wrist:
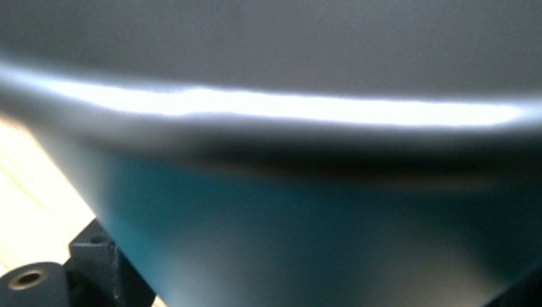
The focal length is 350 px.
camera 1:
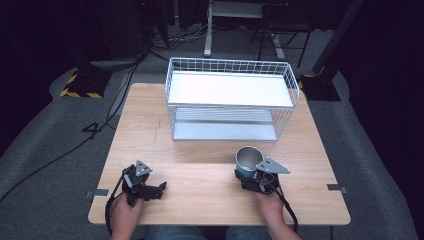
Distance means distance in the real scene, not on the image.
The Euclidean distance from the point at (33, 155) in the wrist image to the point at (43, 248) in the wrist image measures 0.068 m.
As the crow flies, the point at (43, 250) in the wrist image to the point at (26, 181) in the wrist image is 0.048 m.
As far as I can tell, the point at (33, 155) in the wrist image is 0.187 m from the camera.
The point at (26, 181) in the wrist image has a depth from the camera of 0.172 m.
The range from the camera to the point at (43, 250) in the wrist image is 0.143 m.
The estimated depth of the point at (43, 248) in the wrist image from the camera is 0.143 m.
